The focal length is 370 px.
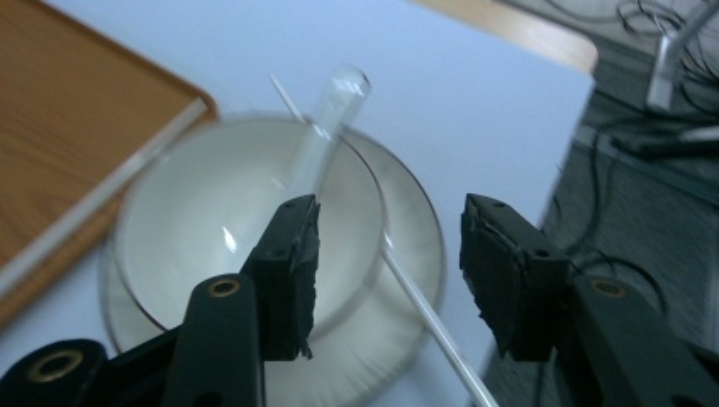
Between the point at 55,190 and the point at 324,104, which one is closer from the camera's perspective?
the point at 324,104

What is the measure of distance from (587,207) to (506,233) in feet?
3.892

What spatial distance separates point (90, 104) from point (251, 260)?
0.932 feet

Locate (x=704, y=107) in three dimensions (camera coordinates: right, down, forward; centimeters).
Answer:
(126.6, -34.9, 134.2)

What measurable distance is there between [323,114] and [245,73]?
160 mm

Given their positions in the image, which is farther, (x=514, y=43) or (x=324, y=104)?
(x=514, y=43)

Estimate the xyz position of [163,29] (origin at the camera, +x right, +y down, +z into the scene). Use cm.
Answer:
(-17.4, -15.5, 32.7)

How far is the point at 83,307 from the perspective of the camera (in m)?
0.205

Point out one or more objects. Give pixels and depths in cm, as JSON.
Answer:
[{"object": "single thin chopstick", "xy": [433, 326], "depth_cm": 19.3}, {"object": "saucer", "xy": [399, 255], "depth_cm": 22.5}, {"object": "bowl", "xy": [236, 211], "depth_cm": 20.5}]

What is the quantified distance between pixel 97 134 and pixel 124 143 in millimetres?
22

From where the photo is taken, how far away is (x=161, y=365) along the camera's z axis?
0.063 meters

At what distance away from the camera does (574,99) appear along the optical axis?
0.331m

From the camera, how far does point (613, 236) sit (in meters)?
1.035

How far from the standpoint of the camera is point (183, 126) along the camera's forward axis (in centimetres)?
26.8

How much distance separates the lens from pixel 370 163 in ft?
0.808

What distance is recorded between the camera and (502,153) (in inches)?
11.46

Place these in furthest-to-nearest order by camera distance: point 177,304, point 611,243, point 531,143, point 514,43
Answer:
point 611,243, point 514,43, point 531,143, point 177,304

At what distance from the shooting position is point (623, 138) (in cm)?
122.8
